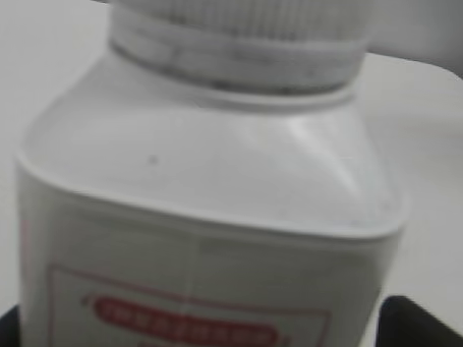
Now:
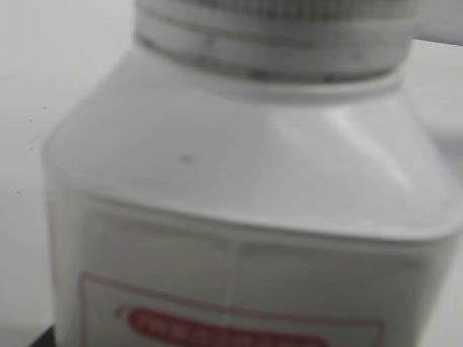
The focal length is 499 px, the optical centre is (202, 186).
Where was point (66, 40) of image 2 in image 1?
[11, 46]
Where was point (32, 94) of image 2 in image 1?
out of view
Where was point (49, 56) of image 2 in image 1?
out of view
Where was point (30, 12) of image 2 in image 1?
out of view
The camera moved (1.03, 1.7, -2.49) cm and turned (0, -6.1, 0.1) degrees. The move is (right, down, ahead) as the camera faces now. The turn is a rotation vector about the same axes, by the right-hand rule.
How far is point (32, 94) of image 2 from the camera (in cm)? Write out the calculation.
In image 1: out of view, so can't triangulate
Depth ≈ 32.0 cm
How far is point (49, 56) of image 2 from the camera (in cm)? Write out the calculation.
In image 1: out of view, so can't triangulate
Depth ≈ 38.4 cm
